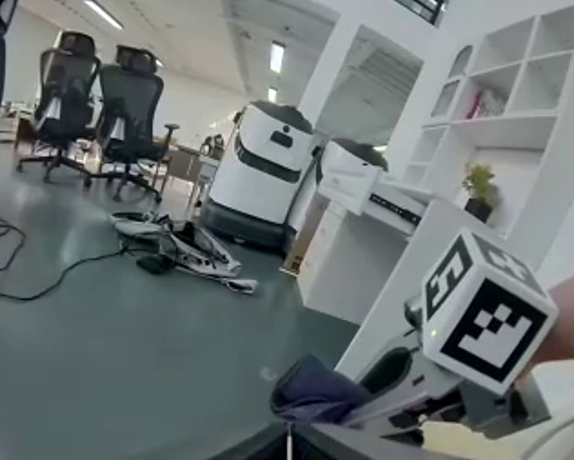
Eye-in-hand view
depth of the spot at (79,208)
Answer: 1.55 meters
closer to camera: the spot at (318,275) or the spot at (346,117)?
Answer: The spot at (318,275)
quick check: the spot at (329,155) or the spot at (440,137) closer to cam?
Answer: The spot at (440,137)
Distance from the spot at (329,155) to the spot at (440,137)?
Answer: 0.85 meters
